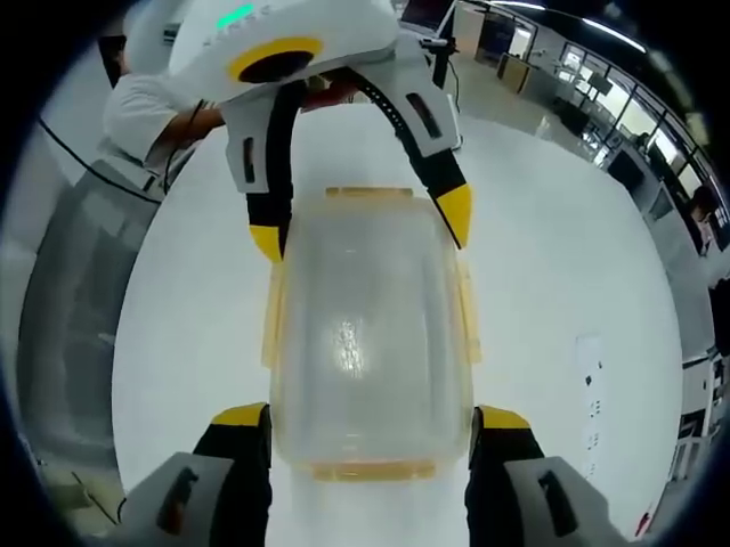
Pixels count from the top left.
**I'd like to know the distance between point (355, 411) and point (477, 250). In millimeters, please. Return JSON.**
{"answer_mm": 194}

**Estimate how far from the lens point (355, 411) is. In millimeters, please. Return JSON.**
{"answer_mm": 143}

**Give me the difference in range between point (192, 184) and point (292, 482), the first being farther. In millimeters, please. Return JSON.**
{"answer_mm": 133}

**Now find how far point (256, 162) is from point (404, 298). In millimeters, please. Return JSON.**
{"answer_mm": 137}

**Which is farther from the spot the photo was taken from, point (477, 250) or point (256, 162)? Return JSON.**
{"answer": "point (477, 250)"}

